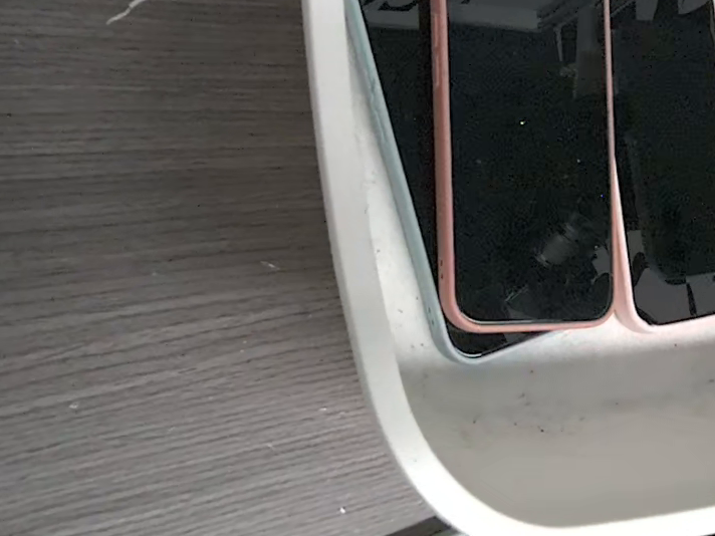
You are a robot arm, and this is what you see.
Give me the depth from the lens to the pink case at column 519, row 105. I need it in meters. 0.247 m.
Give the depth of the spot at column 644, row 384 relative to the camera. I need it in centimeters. 27.5 cm.
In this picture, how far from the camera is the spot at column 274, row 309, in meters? 0.235 m.
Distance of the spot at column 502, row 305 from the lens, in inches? 9.4 in.
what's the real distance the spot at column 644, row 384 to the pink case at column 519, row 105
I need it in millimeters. 126 mm.
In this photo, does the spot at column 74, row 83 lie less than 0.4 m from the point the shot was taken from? Yes.
